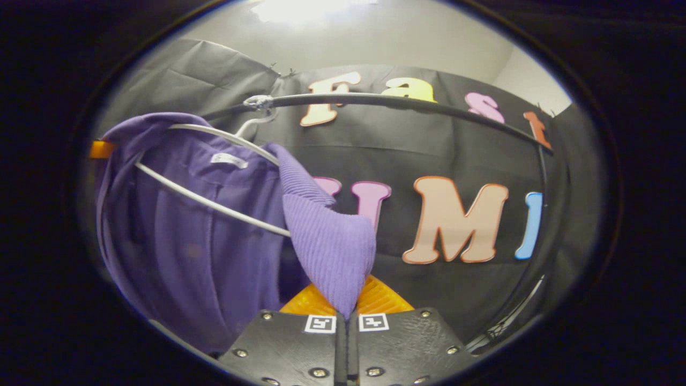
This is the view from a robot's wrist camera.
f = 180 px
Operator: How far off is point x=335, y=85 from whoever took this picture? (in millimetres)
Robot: 636 mm
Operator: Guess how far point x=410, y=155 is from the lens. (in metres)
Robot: 0.503 m
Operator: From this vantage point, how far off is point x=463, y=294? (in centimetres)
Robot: 38.6 cm
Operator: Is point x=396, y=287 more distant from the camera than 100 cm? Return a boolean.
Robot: false
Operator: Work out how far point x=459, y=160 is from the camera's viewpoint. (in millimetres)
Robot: 456 mm
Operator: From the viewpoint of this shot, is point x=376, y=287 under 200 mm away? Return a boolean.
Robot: true
